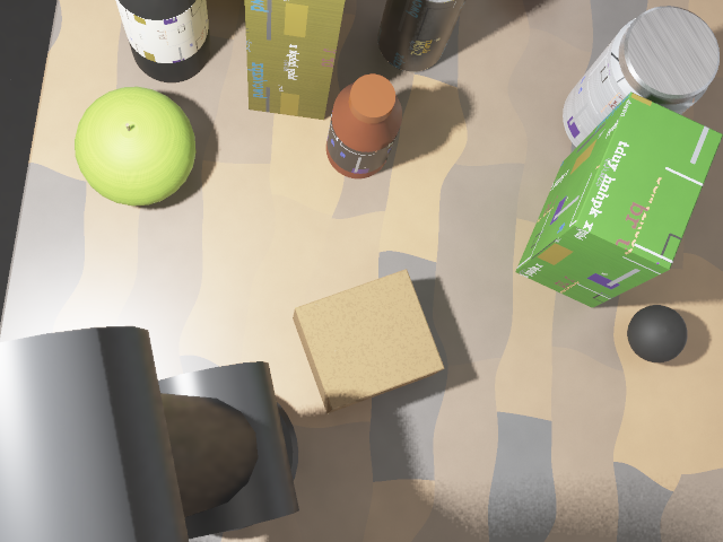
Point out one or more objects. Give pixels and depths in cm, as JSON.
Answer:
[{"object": "ball", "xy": [656, 333], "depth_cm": 76.7}, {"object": "box", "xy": [367, 341], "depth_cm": 73.4}, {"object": "bottle", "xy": [363, 127], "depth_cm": 71.6}]

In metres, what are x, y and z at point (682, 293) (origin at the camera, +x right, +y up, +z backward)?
(0.246, -0.017, -0.818)

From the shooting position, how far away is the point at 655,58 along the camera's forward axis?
696 mm

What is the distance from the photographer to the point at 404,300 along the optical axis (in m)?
0.74

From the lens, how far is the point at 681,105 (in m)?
0.71

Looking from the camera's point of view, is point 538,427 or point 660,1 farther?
point 660,1

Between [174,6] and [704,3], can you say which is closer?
[174,6]

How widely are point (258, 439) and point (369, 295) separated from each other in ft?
0.64

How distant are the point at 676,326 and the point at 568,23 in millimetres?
259

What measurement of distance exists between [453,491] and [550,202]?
0.734 ft

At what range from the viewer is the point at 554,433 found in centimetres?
78.9

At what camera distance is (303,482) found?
76.5 centimetres

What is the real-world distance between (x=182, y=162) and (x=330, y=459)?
237mm

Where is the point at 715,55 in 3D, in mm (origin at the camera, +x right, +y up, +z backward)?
(232, 141, -700)

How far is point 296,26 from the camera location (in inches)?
25.64

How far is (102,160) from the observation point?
72.4 cm

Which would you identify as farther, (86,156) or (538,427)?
(538,427)

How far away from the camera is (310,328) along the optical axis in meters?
0.73
